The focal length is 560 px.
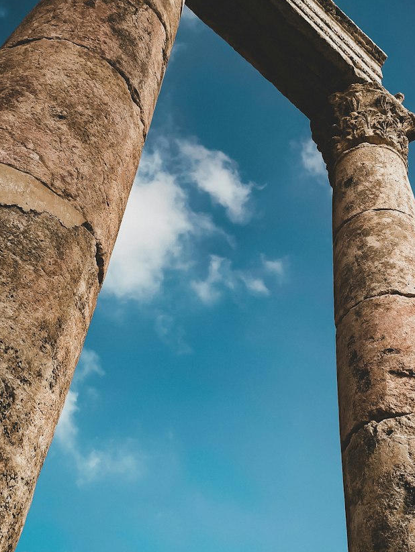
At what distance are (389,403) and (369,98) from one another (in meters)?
5.02

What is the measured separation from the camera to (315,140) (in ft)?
26.1

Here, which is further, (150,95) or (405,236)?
(405,236)

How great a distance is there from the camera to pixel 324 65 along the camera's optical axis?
27.4 feet

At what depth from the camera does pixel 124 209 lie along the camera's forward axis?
313 cm

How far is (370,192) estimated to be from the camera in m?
5.96

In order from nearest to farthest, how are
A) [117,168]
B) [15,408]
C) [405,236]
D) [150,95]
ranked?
1. [15,408]
2. [117,168]
3. [150,95]
4. [405,236]

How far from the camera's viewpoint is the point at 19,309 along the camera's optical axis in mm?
2045

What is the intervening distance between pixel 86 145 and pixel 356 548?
9.58 ft

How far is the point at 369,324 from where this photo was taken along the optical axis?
4524mm

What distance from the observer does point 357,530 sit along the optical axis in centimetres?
351

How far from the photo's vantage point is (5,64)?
121 inches

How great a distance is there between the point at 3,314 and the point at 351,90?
686 cm

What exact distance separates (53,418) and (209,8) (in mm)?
7823

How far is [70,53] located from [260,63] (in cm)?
608

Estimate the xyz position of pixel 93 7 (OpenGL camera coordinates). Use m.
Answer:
(-0.69, 1.65, -3.54)

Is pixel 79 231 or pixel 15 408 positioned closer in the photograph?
pixel 15 408

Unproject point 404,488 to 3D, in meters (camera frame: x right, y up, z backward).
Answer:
(1.24, -1.34, -3.37)

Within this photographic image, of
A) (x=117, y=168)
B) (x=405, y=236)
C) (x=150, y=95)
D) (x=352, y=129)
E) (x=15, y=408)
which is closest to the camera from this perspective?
(x=15, y=408)

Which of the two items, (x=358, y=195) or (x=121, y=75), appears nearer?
(x=121, y=75)

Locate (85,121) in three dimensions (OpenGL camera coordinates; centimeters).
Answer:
(-60, 77, -285)

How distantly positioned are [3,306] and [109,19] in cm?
227

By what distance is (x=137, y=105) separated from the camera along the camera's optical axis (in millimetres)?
3362
